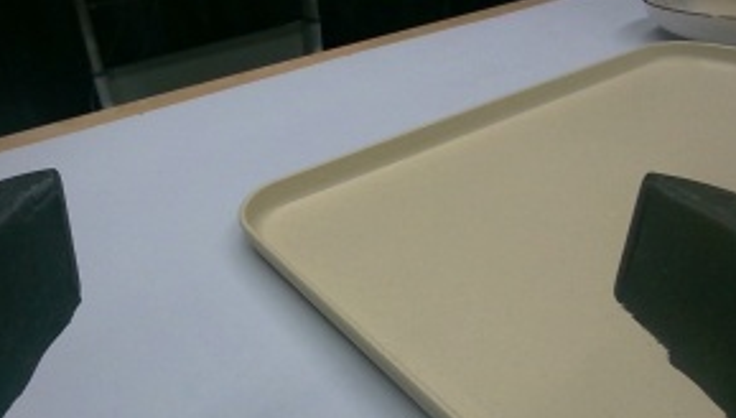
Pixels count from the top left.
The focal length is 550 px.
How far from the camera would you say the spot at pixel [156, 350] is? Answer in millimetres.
193 millimetres

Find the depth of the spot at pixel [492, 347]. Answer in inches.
7.5 inches

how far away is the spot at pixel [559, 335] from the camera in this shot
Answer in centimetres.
19.5 centimetres

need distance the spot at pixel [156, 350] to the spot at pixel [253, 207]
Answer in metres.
0.088 metres

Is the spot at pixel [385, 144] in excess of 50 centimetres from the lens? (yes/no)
No

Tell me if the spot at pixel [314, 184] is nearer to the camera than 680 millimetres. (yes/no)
Yes

